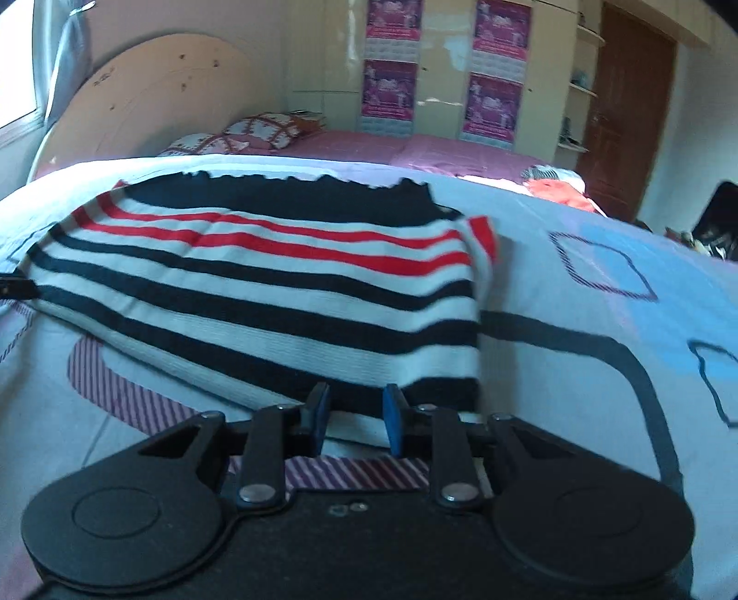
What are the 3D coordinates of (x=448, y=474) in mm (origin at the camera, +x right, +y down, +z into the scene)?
(17, 32, 64)

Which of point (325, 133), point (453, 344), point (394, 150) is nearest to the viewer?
point (453, 344)

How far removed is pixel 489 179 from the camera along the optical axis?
113.6cm

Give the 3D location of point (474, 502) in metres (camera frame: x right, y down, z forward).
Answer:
(0.021, 0.034, 0.054)

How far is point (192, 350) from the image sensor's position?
0.577 ft

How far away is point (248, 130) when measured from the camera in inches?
62.40

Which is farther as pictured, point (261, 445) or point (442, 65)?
point (442, 65)

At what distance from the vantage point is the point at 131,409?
0.161m

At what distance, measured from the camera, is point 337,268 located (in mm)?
229

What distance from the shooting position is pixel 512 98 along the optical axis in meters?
1.949

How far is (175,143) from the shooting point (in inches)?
44.59

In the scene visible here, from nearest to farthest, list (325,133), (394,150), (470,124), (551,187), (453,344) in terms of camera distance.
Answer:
(453,344) → (551,187) → (394,150) → (325,133) → (470,124)

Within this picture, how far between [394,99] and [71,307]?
8.486 ft

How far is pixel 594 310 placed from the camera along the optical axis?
247mm

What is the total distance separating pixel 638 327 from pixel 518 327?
134 mm

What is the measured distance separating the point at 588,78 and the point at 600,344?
10.279 ft

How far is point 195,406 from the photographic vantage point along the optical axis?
169 millimetres

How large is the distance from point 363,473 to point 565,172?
5.457 feet

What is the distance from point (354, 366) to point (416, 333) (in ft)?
0.133

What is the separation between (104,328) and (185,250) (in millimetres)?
88

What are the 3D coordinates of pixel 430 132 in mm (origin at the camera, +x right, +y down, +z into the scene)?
(505, -1386, 2295)

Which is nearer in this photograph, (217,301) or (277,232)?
(217,301)

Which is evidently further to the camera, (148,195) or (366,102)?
(366,102)
